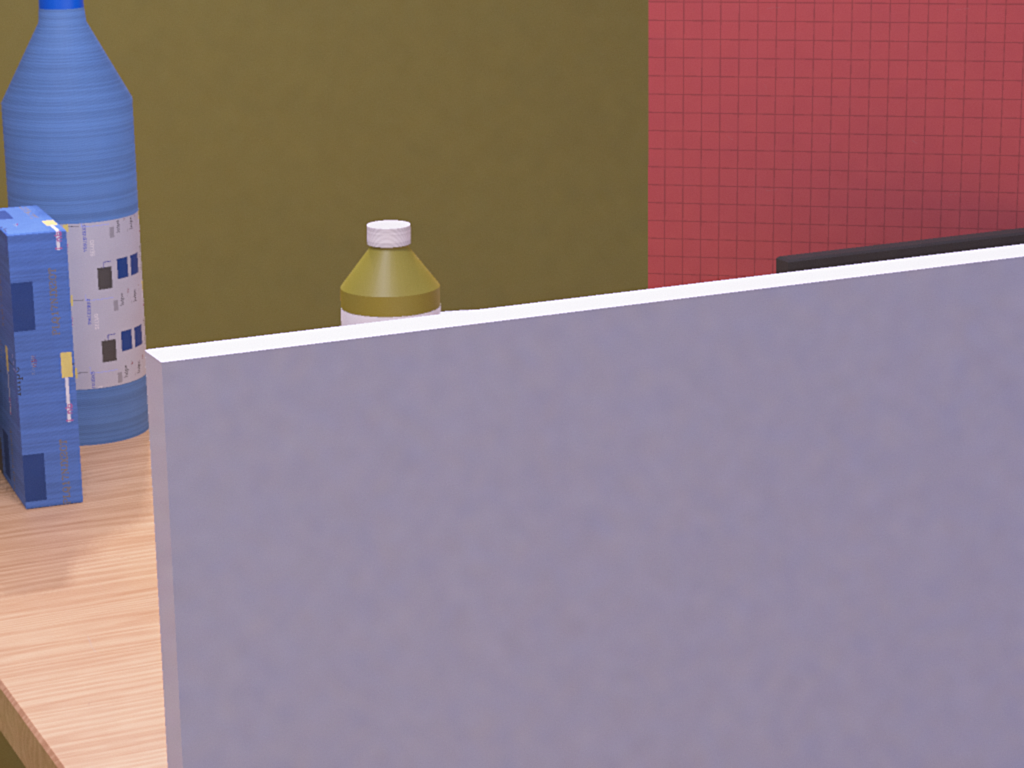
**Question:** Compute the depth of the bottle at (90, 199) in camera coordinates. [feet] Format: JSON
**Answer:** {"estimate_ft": 5.2}

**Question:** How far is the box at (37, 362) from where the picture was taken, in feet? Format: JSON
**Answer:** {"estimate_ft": 4.8}

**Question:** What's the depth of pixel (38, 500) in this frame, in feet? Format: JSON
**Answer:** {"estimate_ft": 4.9}

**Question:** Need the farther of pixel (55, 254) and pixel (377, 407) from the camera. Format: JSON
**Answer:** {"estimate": "pixel (55, 254)"}

